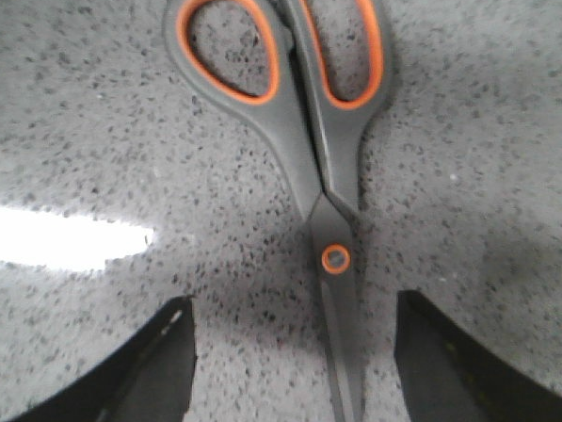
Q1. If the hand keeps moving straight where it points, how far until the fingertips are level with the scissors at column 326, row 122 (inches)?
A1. ~2.7 in

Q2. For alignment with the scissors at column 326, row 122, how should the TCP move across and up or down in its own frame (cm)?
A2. 1.1 cm right, 3.9 cm up

